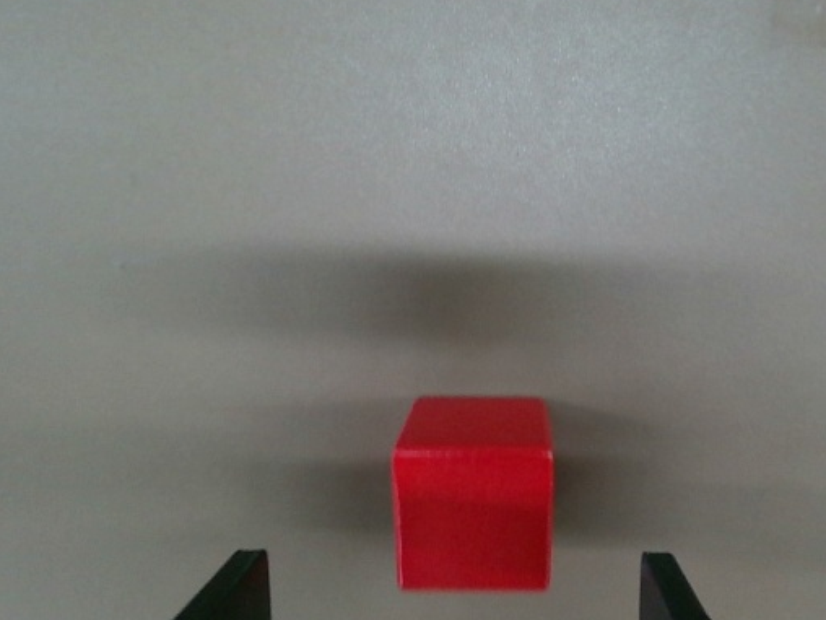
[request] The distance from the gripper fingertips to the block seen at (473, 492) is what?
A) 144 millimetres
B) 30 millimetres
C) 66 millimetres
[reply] B)
